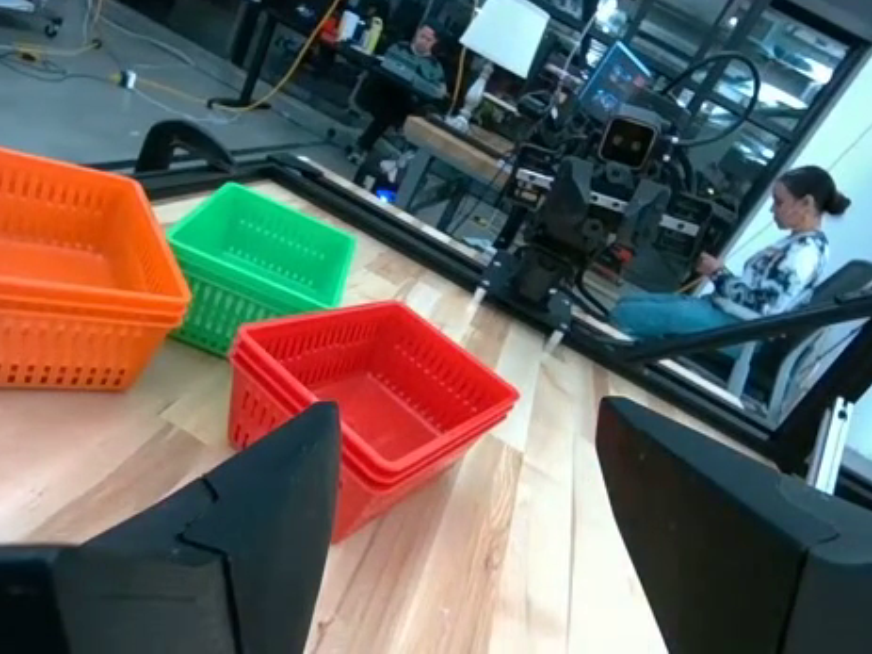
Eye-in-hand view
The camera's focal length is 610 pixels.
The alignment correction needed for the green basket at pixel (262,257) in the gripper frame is 139 mm left and 70 mm down.
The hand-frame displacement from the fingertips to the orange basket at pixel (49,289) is 172 mm left, 23 mm down and 161 mm forward.
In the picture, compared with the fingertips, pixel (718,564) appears lower.
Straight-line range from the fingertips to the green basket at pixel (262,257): 436 mm.
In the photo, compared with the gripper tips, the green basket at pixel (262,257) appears higher.
